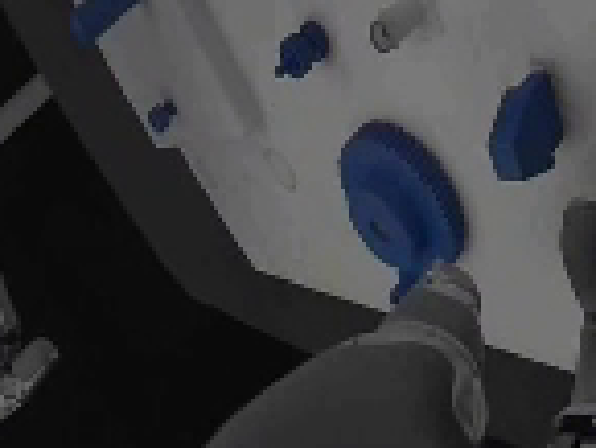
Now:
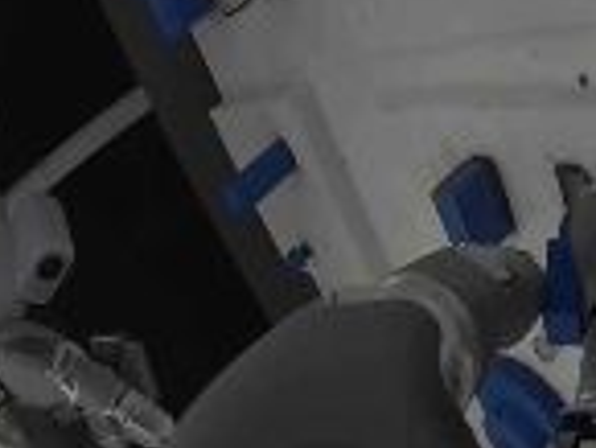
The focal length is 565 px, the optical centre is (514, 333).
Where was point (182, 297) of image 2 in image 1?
[95, 294]
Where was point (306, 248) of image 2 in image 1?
[168, 105]
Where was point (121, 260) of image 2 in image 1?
[29, 264]
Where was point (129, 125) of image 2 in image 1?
[27, 119]
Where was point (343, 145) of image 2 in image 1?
out of view
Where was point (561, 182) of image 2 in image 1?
out of view
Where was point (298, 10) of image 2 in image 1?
out of view
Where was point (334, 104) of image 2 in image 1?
out of view
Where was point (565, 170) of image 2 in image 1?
out of view
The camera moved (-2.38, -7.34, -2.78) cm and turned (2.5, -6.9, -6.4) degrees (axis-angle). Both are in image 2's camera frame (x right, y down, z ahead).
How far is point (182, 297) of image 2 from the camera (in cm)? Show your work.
Same point in image 1: (95, 294)
Lens distortion: too large to triangulate
Depth ≈ 167.1 cm
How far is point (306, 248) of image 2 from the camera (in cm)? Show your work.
Same point in image 1: (168, 105)
Lens distortion: too large to triangulate
Depth ≈ 34.5 cm
